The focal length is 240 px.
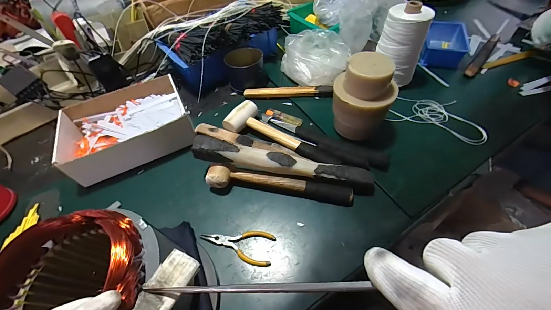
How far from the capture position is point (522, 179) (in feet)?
2.73

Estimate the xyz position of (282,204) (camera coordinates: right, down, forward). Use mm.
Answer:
(12, 89, 442)

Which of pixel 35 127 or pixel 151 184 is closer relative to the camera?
pixel 151 184

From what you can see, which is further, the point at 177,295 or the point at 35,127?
the point at 35,127

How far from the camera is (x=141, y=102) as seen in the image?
0.58 m

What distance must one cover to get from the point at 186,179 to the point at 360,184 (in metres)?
0.34

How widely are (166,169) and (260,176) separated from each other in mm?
215

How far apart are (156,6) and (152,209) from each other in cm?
56.8

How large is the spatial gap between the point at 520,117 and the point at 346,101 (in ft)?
1.81

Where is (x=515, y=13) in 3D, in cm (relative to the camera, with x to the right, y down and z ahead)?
(82.7, -48.6, 84.4)

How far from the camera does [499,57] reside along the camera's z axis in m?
0.67

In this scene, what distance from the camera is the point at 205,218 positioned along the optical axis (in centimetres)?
43.1

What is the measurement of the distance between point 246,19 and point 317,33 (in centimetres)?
19.1

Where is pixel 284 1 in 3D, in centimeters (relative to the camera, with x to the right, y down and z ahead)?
(2.8, -49.6, 79.3)

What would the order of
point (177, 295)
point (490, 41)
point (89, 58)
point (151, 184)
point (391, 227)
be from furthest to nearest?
point (490, 41) → point (89, 58) → point (151, 184) → point (391, 227) → point (177, 295)

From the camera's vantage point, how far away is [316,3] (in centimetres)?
71.2

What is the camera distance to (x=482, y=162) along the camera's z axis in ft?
1.51

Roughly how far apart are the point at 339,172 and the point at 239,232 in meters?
0.20

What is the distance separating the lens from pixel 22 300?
240 mm

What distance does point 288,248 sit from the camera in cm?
39.3

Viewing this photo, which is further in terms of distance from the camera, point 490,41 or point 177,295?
point 490,41

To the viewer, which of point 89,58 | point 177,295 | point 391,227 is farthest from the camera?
point 89,58

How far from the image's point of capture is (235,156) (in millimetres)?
430
